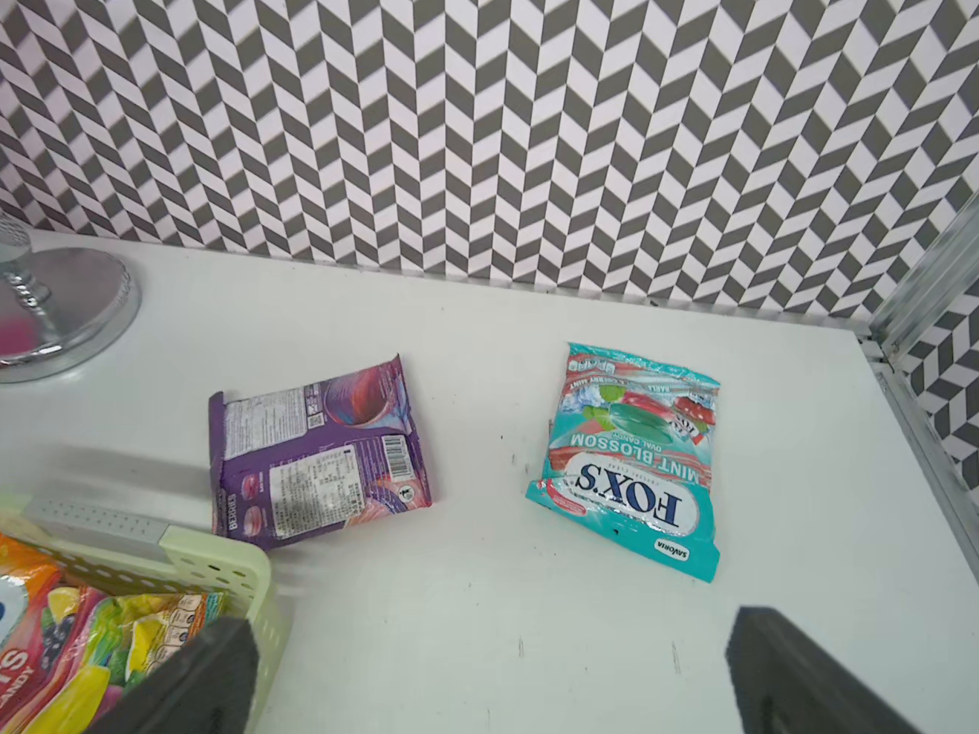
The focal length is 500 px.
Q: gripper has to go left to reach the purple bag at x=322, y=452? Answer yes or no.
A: yes
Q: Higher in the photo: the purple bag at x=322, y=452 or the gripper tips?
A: the purple bag at x=322, y=452
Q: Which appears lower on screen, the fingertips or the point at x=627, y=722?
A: the point at x=627, y=722
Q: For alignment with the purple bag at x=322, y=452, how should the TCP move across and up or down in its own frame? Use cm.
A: left: 10.5 cm, down: 14.9 cm
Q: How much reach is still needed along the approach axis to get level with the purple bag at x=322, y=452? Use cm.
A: roughly 24.0 cm
